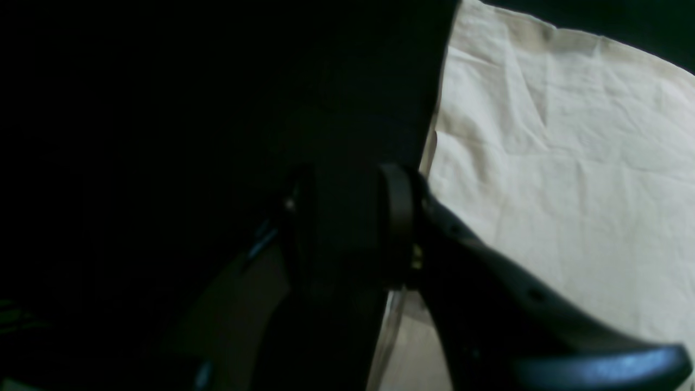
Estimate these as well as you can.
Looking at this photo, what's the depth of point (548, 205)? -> 21.1cm, roughly.
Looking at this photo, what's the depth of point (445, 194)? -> 21.4cm, roughly.
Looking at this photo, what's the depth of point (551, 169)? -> 21.4cm, roughly.
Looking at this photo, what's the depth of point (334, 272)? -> 21.2cm, roughly.
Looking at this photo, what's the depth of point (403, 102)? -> 22.3cm, roughly.
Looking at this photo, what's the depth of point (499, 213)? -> 21.1cm, roughly.
